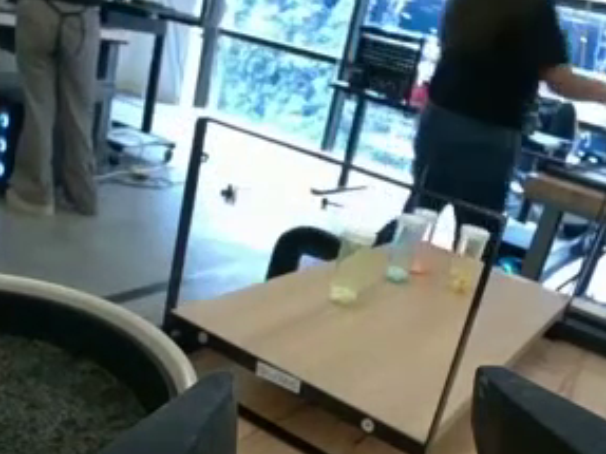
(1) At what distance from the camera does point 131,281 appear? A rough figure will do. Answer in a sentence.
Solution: That's 2.6 m.
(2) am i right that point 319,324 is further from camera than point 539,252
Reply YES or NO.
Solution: NO
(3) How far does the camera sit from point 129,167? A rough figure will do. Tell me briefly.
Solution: About 3.9 m.
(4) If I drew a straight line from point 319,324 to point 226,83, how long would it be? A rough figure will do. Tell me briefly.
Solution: About 4.4 m, straight-line.
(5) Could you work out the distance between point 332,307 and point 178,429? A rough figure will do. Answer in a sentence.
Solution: That's roughly 0.5 m.
